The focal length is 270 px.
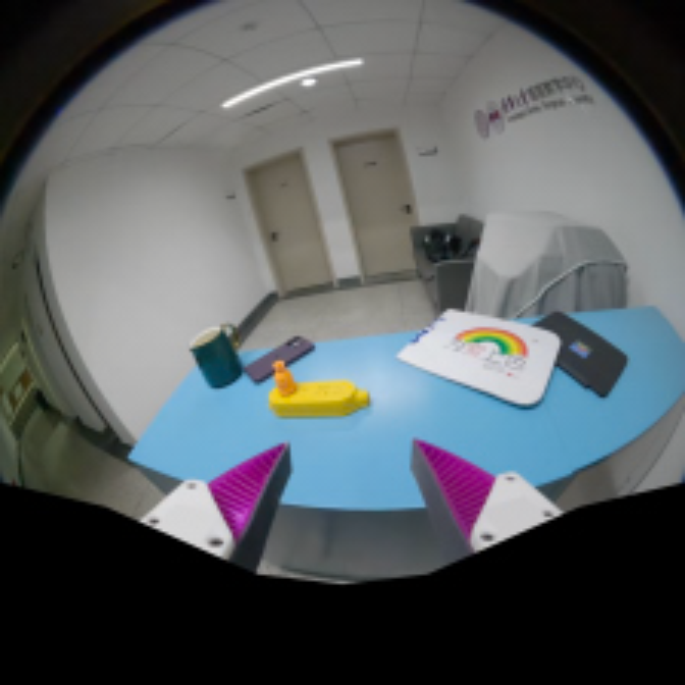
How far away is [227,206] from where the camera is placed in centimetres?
302.3

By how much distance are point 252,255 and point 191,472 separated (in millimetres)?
3747

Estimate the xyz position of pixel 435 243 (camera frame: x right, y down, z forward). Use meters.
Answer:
(0.954, -1.015, 2.511)

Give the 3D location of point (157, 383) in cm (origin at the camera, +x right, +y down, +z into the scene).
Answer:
(-153.1, 34.7, 179.7)

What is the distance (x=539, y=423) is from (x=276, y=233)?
3970 millimetres

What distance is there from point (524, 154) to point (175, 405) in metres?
2.259

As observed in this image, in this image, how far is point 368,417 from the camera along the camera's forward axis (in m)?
0.405

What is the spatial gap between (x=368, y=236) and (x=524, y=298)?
3.085 meters

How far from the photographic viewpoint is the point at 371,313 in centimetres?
287.1

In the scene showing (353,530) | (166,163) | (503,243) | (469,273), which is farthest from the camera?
(166,163)

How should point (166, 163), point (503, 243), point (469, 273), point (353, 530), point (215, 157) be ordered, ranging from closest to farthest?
point (353, 530) < point (503, 243) < point (469, 273) < point (166, 163) < point (215, 157)

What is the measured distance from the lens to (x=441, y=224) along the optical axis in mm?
3065

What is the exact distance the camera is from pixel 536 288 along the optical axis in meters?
0.681

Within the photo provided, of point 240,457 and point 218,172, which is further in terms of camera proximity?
point 218,172

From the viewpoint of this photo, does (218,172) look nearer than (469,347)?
No

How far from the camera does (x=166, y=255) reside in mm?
1999

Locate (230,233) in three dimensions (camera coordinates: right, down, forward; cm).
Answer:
(-148.0, -142.3, 311.2)

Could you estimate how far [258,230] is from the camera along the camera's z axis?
11.545ft

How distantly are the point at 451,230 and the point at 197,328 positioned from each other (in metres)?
3.210

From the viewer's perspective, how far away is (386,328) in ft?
8.185

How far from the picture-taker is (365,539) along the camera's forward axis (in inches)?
13.36

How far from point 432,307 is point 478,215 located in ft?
4.040

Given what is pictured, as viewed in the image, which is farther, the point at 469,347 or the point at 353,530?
the point at 469,347
